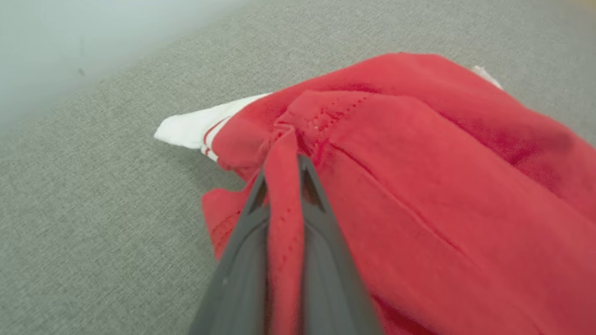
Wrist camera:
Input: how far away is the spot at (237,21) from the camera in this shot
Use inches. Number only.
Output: 11.4
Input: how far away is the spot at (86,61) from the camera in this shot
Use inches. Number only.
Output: 12.9
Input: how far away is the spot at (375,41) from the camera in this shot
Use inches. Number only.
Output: 11.5
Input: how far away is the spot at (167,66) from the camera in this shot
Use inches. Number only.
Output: 9.6
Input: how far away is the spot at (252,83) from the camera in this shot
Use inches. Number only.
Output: 9.4
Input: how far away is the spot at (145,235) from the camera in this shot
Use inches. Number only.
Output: 6.4
